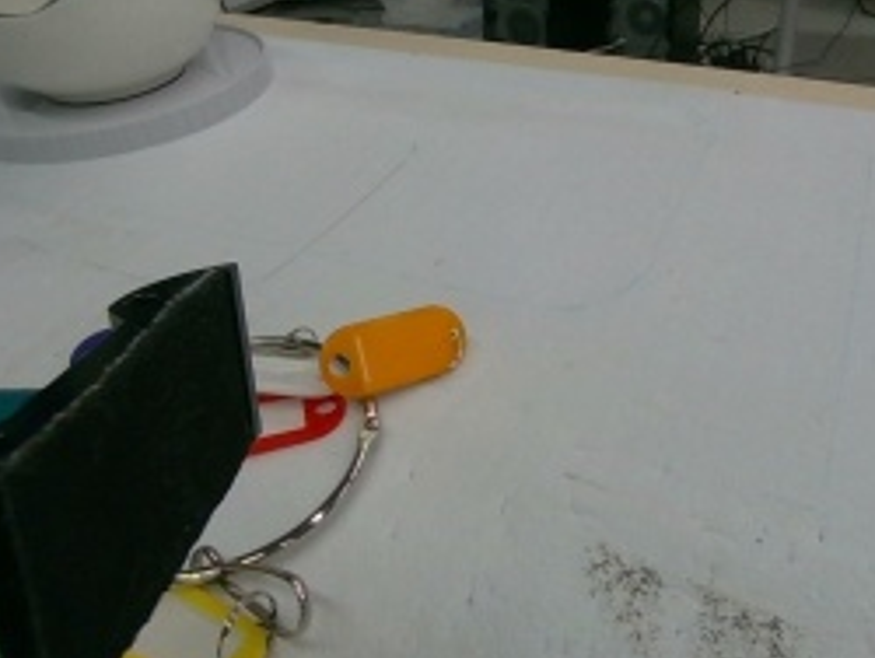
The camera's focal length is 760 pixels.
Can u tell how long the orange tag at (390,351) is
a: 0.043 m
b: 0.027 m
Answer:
a
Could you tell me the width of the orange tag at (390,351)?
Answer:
0.022 m
